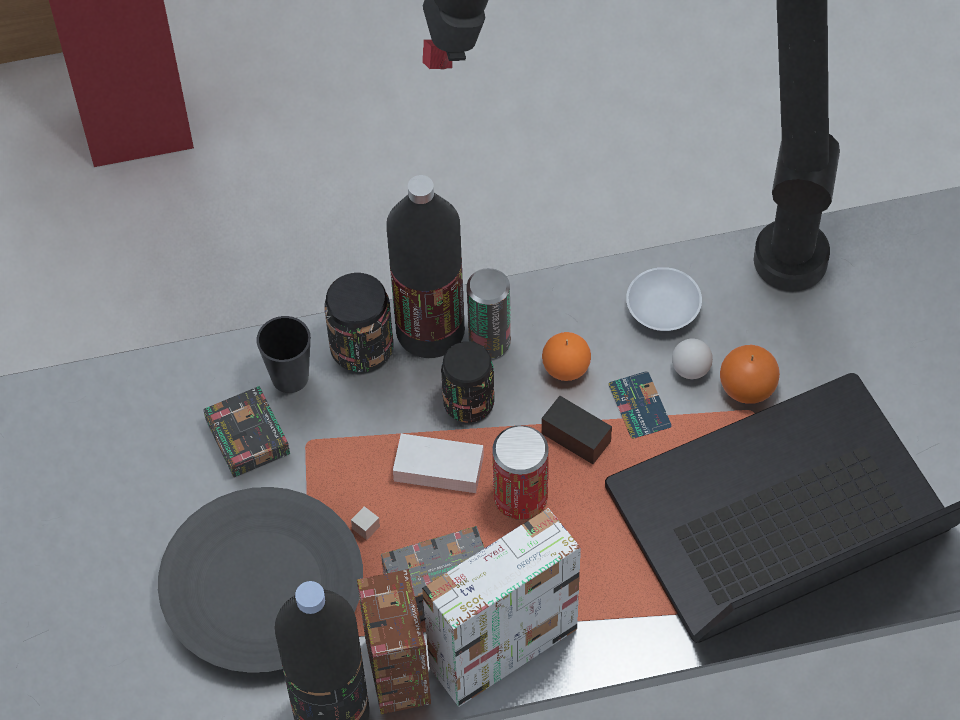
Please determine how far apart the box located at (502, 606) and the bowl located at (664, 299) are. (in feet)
1.9 feet
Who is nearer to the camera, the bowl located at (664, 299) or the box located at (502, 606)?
the box
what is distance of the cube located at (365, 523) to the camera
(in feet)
9.1 feet
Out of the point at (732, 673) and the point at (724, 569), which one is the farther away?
the point at (732, 673)
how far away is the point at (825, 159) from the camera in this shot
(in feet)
9.1 feet
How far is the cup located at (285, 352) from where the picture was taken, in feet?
9.5 feet
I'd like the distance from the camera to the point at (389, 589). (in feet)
8.4 feet
